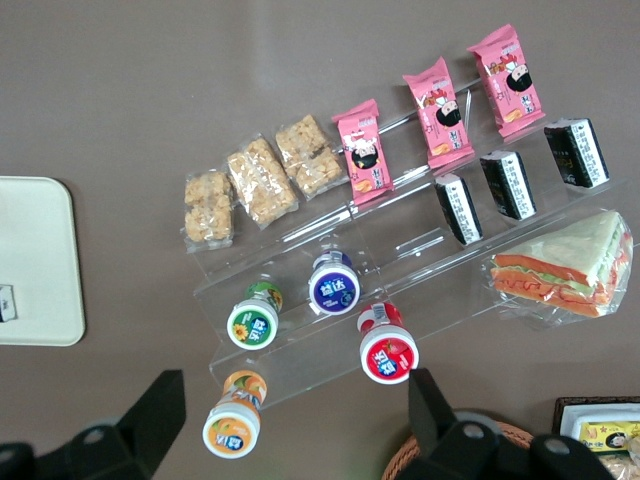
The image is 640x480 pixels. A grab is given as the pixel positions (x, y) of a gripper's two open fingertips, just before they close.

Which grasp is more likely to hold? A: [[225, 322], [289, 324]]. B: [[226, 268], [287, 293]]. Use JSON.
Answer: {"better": "A", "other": "slips"}

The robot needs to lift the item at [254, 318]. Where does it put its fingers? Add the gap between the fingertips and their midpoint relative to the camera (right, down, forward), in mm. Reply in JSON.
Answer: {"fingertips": [[227, 303], [286, 328]], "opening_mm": 75, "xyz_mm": [-79, 89, 454]}

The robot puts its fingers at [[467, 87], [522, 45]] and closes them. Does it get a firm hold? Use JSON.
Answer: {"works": true}

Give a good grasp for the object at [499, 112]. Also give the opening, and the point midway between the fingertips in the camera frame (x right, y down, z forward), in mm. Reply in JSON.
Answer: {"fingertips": [[471, 106], [534, 78]], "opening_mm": 86, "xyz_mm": [232, -193, 498]}

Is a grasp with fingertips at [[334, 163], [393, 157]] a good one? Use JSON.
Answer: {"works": true}

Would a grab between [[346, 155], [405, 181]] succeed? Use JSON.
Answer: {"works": false, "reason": "finger_hits_object"}

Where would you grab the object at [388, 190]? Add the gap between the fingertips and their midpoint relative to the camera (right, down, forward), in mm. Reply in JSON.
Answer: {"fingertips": [[338, 163], [387, 149]], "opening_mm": 68, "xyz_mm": [51, -112, 514]}

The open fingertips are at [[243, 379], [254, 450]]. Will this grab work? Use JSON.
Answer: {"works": true}

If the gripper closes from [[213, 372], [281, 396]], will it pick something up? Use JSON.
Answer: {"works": false, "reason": "slips"}

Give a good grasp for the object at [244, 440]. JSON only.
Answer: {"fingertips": [[202, 405], [270, 427]]}

